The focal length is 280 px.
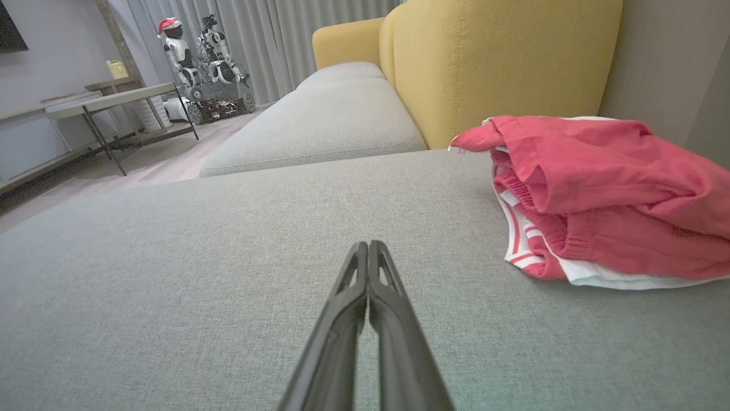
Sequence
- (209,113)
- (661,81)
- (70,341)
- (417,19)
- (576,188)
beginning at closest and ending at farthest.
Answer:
(576,188)
(70,341)
(661,81)
(417,19)
(209,113)

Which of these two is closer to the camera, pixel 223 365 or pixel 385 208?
pixel 223 365

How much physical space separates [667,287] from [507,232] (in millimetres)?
108

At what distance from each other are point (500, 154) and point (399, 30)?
111.6 centimetres

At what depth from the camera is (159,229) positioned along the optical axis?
12.74 inches

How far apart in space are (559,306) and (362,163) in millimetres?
314

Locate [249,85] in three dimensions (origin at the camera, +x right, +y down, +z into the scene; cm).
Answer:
(-135.5, -140.1, 340.5)

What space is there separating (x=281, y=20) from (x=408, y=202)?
12.179 ft

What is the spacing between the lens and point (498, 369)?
15.4 centimetres

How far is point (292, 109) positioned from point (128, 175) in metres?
1.568

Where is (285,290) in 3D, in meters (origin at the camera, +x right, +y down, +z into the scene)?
(-0.062, 0.066, 0.217)

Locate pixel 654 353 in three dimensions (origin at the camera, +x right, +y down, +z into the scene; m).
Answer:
(0.167, 0.084, 0.148)

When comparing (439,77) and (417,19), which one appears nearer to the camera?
(439,77)

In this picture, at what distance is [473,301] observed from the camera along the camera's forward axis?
19.1cm

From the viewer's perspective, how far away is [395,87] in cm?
141.1

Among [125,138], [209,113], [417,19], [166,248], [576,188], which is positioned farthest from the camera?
[209,113]

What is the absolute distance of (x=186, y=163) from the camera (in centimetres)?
189.3

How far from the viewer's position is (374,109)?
0.820 meters

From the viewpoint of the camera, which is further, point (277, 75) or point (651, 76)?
point (277, 75)

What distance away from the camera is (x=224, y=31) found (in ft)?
10.609

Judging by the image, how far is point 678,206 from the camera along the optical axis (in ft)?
0.494

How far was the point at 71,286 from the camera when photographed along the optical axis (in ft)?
0.843

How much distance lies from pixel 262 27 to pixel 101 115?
6.093 feet
